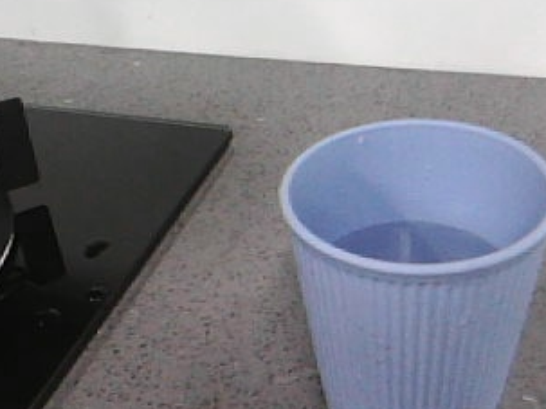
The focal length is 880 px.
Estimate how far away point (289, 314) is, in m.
0.387
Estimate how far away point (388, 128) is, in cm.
30.0
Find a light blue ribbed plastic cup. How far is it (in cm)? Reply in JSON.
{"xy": [422, 220], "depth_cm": 31.2}
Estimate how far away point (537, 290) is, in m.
0.382
